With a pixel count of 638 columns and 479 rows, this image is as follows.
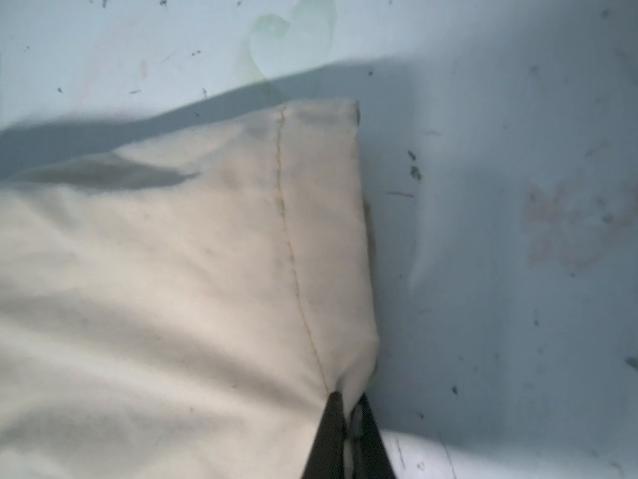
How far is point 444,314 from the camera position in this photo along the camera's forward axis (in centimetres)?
8.2

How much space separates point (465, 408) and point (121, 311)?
131 millimetres

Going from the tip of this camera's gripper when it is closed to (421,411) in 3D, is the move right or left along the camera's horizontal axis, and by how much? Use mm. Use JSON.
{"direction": "right", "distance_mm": 27}

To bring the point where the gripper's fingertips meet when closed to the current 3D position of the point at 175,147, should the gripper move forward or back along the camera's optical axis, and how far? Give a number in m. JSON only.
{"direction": "forward", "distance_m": 0.021}

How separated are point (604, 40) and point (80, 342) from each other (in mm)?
200

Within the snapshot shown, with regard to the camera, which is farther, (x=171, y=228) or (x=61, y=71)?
(x=61, y=71)

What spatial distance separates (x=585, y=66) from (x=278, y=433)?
0.145 metres

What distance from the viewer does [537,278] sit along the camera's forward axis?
0.072m

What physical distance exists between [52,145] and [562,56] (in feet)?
0.689

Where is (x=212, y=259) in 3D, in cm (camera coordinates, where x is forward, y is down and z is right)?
(9.9, 0.7, -3.7)

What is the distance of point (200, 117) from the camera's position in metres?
0.112

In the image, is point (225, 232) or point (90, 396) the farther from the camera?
point (90, 396)

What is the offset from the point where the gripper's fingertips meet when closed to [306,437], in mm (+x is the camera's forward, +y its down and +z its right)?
(6, 15, -12)

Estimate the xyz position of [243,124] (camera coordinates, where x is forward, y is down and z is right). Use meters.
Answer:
(0.102, -0.039, -0.027)

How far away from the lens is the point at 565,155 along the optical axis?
6.8 cm

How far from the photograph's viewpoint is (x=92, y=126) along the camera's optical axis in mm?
136

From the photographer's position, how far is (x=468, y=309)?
0.079m

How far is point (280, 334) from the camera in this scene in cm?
9.7

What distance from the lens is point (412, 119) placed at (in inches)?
3.24

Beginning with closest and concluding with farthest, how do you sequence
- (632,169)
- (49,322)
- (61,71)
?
(632,169) < (49,322) < (61,71)

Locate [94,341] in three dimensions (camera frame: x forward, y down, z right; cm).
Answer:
(11.7, 3.9, -9.1)

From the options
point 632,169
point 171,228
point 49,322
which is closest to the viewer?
point 632,169

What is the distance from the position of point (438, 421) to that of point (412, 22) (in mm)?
119

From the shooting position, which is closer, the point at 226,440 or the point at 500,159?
the point at 500,159

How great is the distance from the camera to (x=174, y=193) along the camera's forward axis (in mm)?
104

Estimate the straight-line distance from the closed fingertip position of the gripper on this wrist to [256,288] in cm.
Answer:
4.7

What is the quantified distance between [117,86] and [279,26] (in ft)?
0.268
